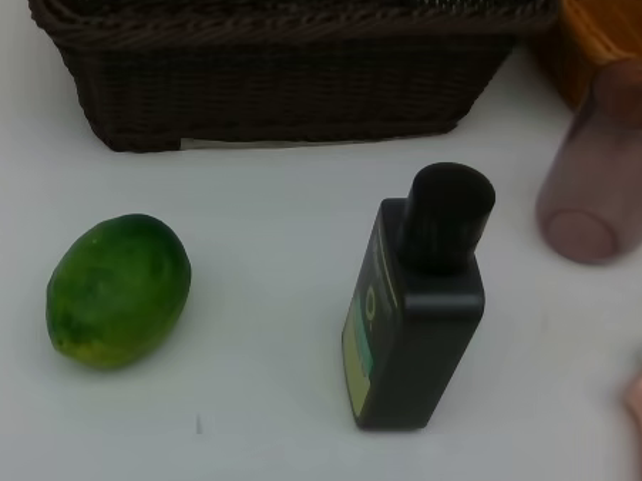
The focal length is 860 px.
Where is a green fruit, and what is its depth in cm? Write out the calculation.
Pixel: (118, 289)
Edges: (73, 359), (163, 224)
Size in pixels = √((163 − 73)² + (359 − 224)²) = 162 px
Physical size ≈ 8.0 cm
Depth = focal length × physical size / size in pixels = 860 × 8.0 / 162 = 42.5 cm
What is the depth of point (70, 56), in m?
0.456
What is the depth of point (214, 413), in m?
0.431
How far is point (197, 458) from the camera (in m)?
0.415
